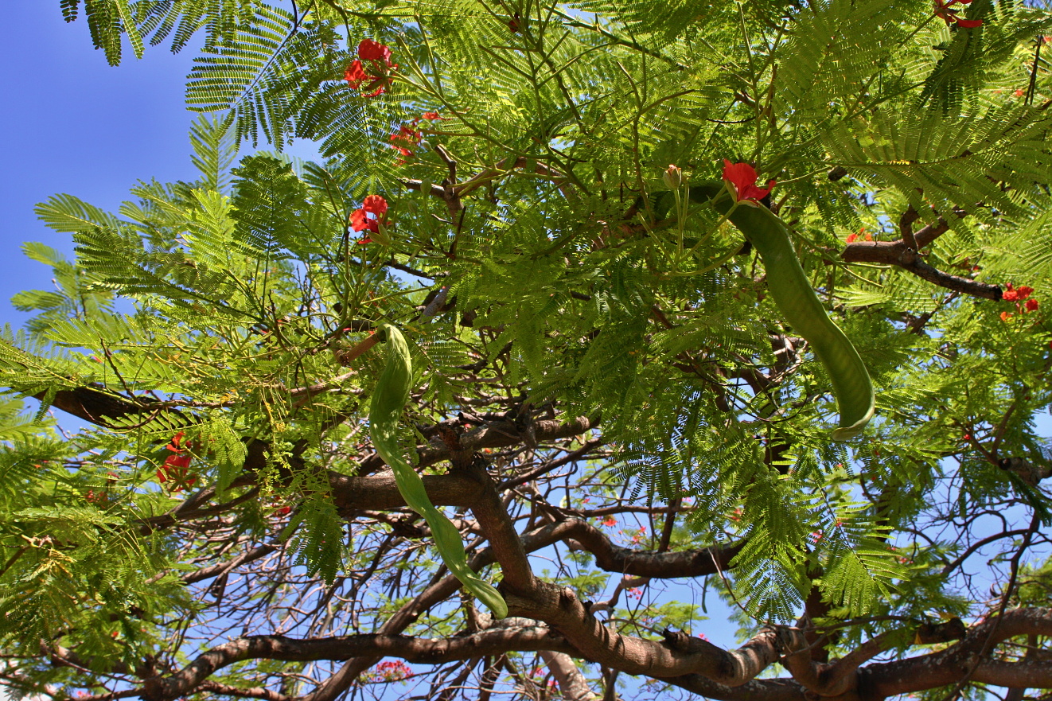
Prompt: Give me the range from the camera to the green seed pod at (409, 478). (in cm) Round it. Answer in a sentence.
Response: The camera sees the green seed pod at (409, 478) at a depth of 100 centimetres.

